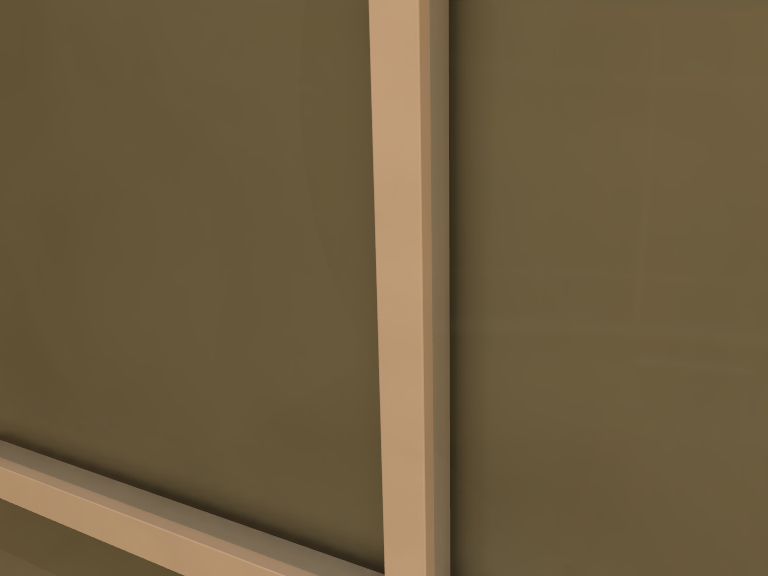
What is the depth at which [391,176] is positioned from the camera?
63.8 centimetres

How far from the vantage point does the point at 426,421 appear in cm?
68.4

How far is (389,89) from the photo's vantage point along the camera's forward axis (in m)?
0.620

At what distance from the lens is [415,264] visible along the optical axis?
2.118 ft

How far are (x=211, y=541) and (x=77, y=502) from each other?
254mm

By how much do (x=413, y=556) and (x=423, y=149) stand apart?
1.347ft

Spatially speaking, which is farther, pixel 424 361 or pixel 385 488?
pixel 385 488

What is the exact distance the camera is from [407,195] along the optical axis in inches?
24.97

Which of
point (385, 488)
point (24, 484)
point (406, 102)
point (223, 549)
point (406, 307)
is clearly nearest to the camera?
point (406, 102)

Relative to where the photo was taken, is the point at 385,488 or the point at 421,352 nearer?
the point at 421,352

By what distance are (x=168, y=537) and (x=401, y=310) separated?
0.504 meters

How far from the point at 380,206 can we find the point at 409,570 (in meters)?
0.377

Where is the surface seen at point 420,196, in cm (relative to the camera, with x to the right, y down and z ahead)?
(3.3, -8.2, 62.8)

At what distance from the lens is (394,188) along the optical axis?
0.639 metres

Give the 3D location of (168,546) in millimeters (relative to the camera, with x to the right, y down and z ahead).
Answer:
(-285, 342, 931)

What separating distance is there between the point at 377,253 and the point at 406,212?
5.1cm

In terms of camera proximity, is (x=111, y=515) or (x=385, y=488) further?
(x=111, y=515)

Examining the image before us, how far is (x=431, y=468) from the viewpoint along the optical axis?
705 millimetres

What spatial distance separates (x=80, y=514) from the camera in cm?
102.2

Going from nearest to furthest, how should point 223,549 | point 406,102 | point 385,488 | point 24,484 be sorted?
point 406,102, point 385,488, point 223,549, point 24,484

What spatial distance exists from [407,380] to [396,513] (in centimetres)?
14.9

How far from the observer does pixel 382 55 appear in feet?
2.023

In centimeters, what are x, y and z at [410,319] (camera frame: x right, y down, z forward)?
(2.5, 3.0, 66.1)
